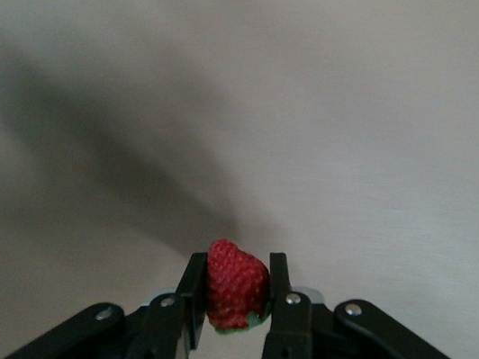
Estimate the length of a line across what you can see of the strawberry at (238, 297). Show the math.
Actual size ≈ 3.2 cm
Opposite edges: (238, 246), (238, 331)
Size in pixels = 331 - 246 = 85 px
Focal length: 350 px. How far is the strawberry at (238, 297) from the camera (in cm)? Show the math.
Distance from the camera = focal length * actual size / size in pixels = 350 * 3.2 / 85 = 13.2 cm
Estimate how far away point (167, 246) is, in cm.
19.2
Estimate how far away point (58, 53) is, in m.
0.19
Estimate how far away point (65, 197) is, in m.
0.19
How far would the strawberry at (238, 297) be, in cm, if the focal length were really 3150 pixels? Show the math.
Distance from the camera = focal length * actual size / size in pixels = 3150 * 3.2 / 85 = 118.6 cm
